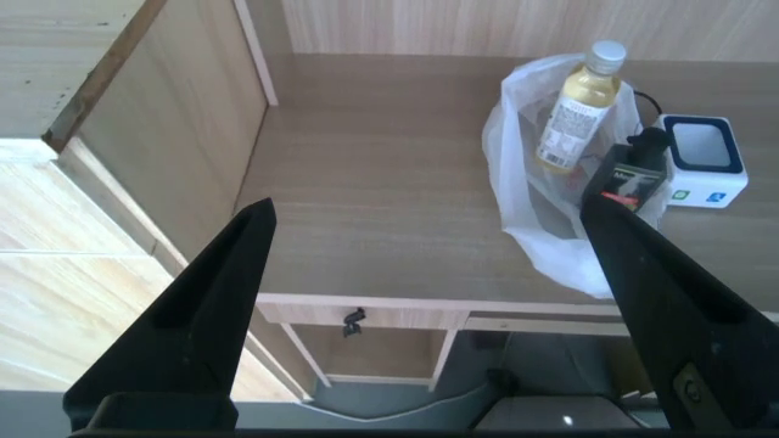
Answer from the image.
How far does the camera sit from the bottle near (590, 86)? 44.6 centimeters, roughly.
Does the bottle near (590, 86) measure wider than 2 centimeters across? yes
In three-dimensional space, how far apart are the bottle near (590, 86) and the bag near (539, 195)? 14.0 centimeters
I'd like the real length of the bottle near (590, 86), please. around 17.1 centimeters
